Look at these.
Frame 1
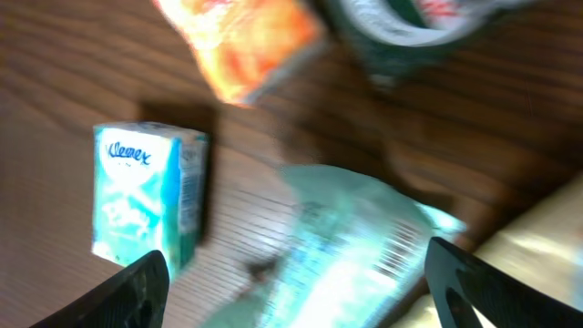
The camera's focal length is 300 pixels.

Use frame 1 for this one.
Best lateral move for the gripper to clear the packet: right.
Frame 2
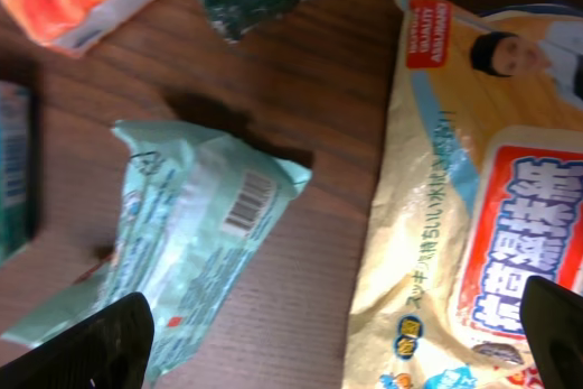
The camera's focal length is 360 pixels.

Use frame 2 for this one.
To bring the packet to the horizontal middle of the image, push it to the right.
